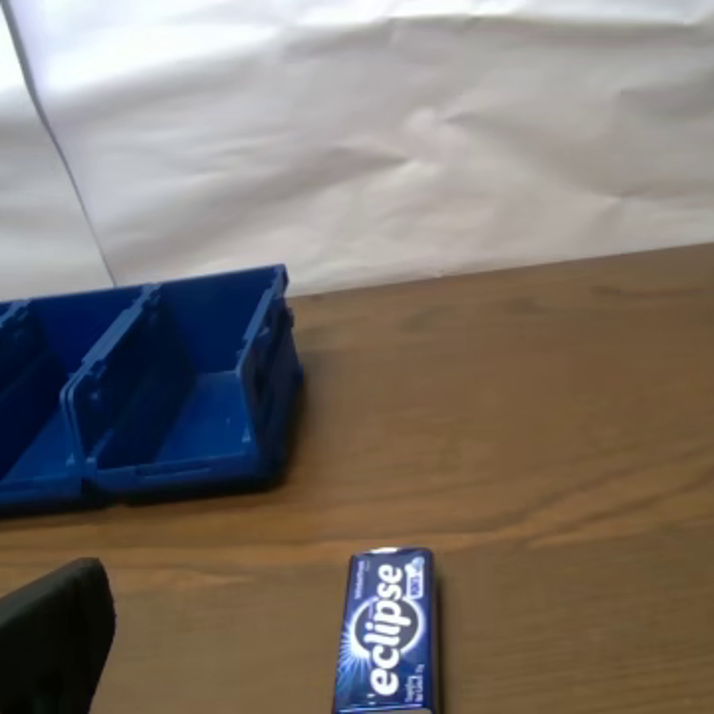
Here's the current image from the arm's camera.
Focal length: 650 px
- the dark blue mint box at (387,665) depth along approach from the gripper tips: 0.09 m
- the blue tray at (62,397) forward distance from tips along the tool axis: 0.22 m
- the dark blue mint box at (387,665) left-right relation to gripper: left
- the blue tray at (62,397) lateral side vs the fingertips: left
